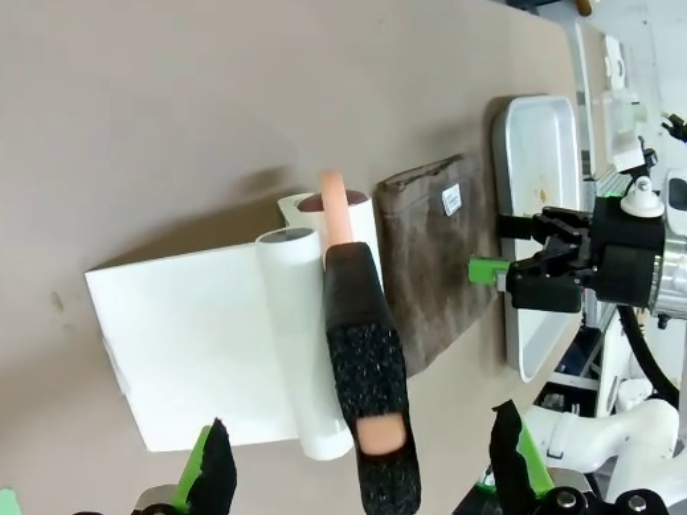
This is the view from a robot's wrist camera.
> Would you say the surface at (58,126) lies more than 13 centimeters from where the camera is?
yep
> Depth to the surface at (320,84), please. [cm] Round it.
31 centimeters
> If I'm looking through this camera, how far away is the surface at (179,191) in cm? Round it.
24 centimeters
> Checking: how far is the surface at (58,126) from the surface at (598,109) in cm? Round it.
192 centimeters
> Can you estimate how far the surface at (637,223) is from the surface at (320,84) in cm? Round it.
27 centimeters
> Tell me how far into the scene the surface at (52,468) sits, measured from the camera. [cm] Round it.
19 centimeters
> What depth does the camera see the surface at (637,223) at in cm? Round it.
34 centimeters
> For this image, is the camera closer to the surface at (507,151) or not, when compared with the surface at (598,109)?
yep
